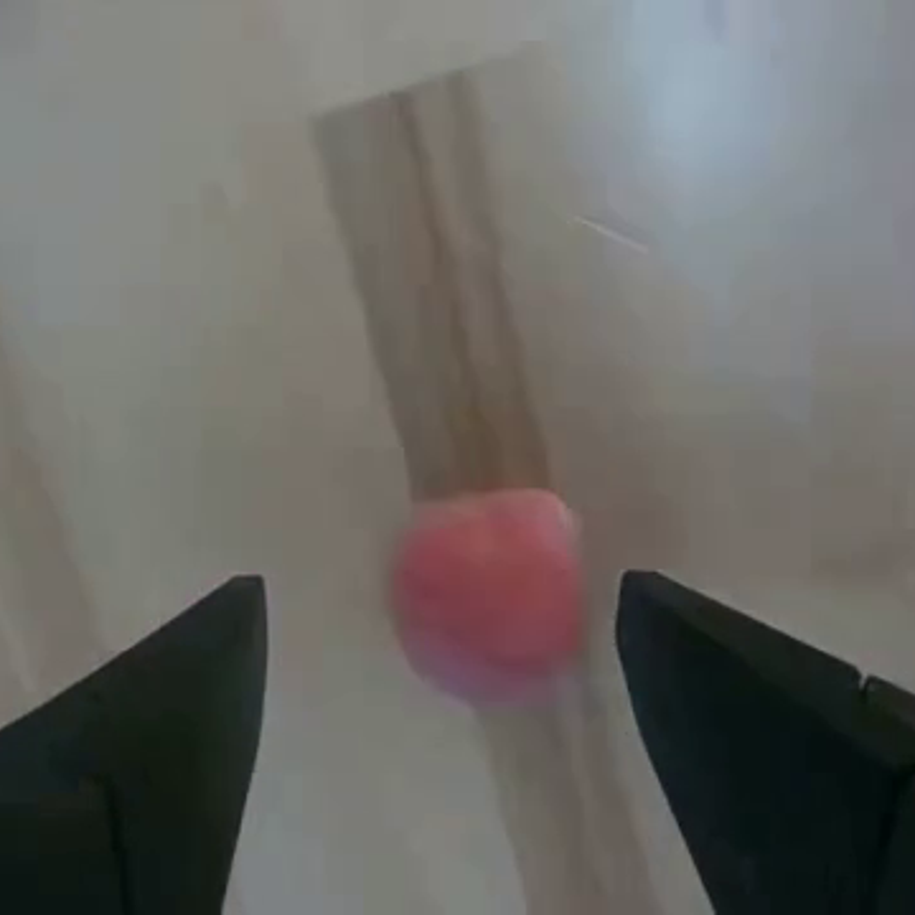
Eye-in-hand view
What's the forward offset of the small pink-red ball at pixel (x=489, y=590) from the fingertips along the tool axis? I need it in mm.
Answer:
~11mm.
